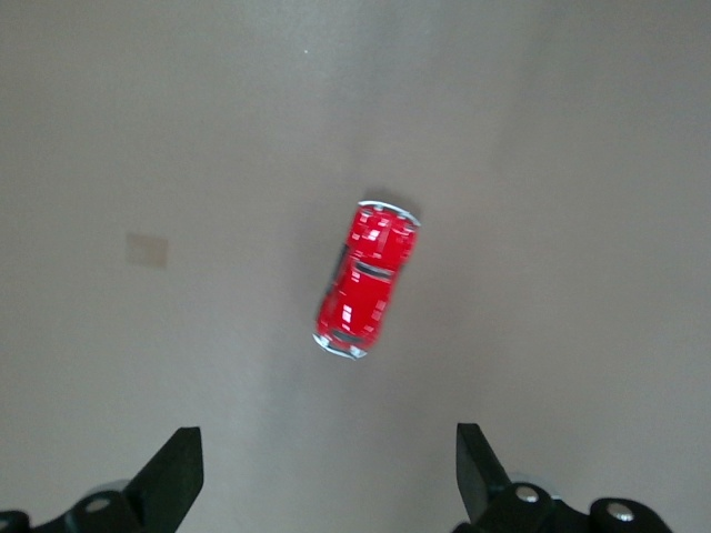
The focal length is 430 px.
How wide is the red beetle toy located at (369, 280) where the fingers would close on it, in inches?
The red beetle toy located at (369, 280): about 1.6 inches.
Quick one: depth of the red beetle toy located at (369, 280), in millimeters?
Close to 288 millimeters.
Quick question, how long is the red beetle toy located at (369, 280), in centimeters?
11.1 centimeters.
